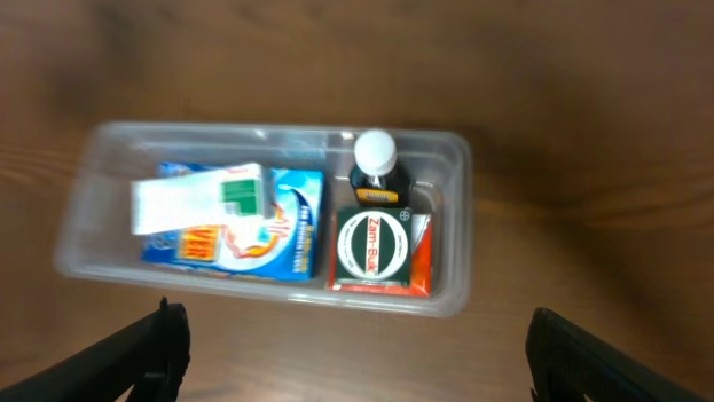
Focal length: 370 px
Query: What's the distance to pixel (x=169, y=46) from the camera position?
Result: 48.0 centimeters or so.
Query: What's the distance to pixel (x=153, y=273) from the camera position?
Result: 30.4 centimeters or so.
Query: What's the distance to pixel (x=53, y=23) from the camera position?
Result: 52.3 centimeters or so.
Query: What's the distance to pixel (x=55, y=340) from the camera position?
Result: 39.6 centimeters or so.
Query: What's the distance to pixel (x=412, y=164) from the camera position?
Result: 34.4 centimeters or so.
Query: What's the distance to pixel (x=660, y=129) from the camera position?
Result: 36.0 centimeters or so.
